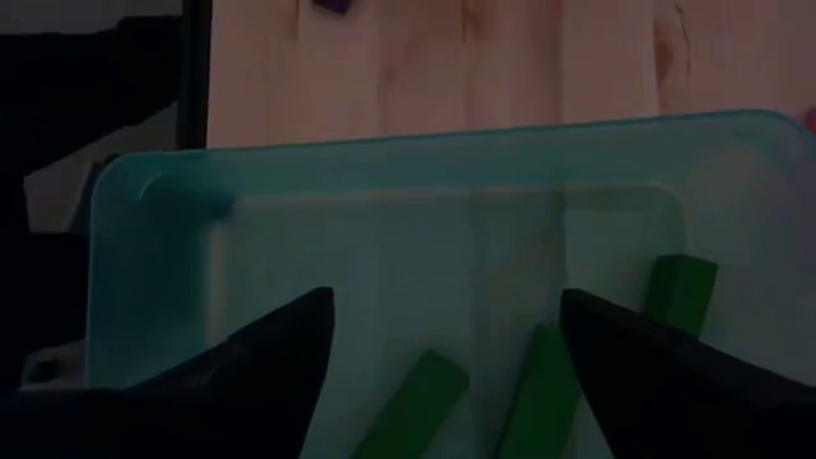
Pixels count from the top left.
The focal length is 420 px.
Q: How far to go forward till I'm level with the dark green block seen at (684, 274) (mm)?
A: About 57 mm along the axis.
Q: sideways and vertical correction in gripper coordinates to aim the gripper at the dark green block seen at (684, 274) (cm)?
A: Go 10.2 cm to the right and 2.0 cm down.
